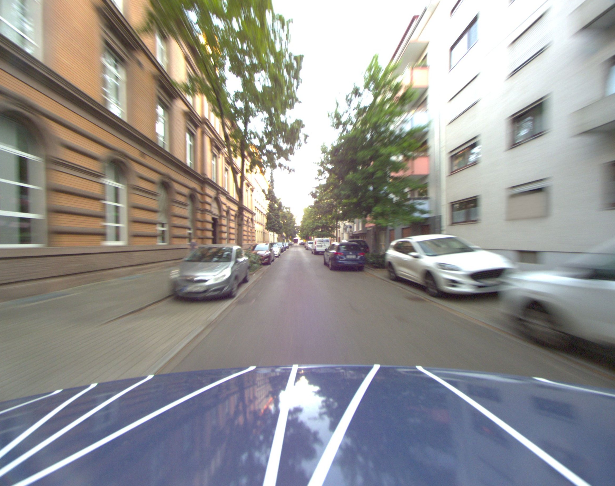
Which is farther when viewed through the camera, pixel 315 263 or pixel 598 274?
pixel 315 263

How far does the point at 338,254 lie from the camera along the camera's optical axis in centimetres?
1208

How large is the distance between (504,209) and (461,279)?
6340 millimetres

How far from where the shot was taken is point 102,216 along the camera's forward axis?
7.95 m

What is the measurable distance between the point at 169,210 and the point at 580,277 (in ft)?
47.1

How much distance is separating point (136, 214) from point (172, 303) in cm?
557

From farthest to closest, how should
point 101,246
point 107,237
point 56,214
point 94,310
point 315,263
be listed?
1. point 315,263
2. point 107,237
3. point 101,246
4. point 56,214
5. point 94,310

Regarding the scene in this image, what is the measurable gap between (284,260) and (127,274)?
12620 mm

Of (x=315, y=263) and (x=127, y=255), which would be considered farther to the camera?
(x=315, y=263)

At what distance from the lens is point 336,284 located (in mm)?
8985

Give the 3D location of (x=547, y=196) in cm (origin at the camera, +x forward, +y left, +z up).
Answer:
(856, -811, 158)

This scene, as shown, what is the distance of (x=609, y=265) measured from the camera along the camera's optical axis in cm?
291

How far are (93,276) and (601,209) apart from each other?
15.1 m

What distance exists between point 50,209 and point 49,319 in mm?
3376

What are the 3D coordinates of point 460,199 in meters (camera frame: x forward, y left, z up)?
(12.69, -7.77, 2.23)

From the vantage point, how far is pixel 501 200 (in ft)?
33.4

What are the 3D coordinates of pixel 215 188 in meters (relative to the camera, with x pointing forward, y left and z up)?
(18.38, 7.12, 4.22)

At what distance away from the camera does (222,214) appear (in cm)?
2026

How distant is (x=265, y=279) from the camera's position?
1067 cm

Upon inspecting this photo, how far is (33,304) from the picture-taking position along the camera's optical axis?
5458mm

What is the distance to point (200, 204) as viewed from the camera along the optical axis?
53.4 feet

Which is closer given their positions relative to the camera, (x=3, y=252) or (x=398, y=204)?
(x=3, y=252)

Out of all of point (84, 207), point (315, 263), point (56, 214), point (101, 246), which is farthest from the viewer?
point (315, 263)
